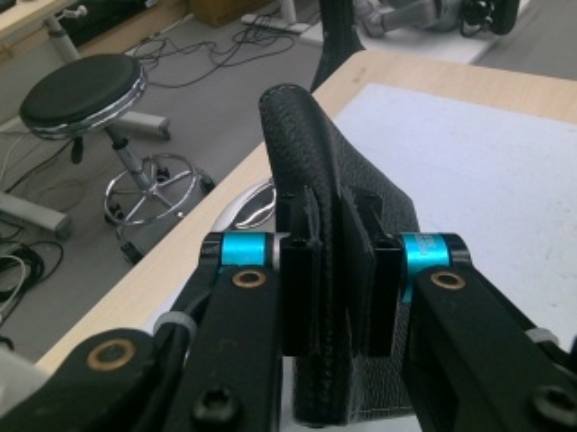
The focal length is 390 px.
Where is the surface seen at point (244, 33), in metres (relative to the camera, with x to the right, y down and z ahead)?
(-0.255, -1.060, 2.260)

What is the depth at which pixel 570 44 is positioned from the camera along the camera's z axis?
1.553m

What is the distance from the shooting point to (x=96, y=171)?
5.361ft

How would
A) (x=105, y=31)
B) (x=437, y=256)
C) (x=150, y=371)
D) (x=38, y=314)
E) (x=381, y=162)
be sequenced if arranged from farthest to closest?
(x=105, y=31) > (x=38, y=314) > (x=381, y=162) > (x=437, y=256) > (x=150, y=371)

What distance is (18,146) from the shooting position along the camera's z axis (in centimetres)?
189.1

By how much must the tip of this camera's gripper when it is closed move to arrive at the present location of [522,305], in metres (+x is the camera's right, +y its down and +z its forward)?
(0.169, 0.061, 0.185)

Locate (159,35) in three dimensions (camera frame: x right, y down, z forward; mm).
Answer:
(-816, -1148, 2472)

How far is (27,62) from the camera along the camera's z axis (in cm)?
154.3

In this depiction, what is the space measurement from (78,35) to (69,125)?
5.295 ft

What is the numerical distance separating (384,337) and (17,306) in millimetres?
1485

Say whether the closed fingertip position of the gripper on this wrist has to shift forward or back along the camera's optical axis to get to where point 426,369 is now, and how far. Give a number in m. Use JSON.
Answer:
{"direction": "back", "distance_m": 0.042}

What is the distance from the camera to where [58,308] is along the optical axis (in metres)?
1.214

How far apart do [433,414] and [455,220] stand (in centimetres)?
32.0

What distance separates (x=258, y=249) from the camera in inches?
3.48

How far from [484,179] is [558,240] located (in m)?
0.089

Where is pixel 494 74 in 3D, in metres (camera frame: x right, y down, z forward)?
(0.274, -0.188, 0.515)

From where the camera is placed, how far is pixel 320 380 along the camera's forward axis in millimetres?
97

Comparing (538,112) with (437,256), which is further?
(538,112)

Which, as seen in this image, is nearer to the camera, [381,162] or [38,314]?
[381,162]

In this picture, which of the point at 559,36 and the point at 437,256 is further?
the point at 559,36

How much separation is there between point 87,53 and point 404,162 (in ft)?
7.712

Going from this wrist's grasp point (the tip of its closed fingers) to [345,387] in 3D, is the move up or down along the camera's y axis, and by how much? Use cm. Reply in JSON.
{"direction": "down", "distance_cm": 3.6}

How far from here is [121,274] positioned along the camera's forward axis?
1252 millimetres

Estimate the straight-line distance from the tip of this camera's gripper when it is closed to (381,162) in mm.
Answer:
334

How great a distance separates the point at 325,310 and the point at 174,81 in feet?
7.036

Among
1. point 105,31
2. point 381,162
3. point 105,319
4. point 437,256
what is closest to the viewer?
point 437,256

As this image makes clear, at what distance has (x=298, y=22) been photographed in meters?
2.172
